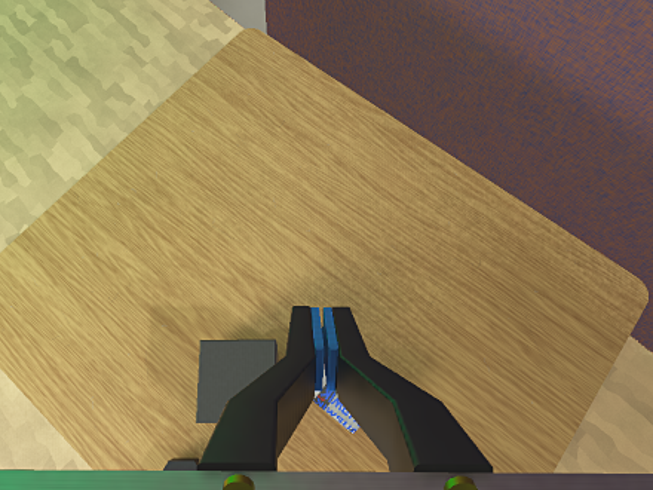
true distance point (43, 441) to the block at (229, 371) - 16.1 cm
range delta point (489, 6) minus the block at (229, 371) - 26.2 cm
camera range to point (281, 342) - 38.1 cm
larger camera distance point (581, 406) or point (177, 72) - point (177, 72)
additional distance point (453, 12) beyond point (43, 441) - 27.8 cm
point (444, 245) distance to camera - 41.6 cm
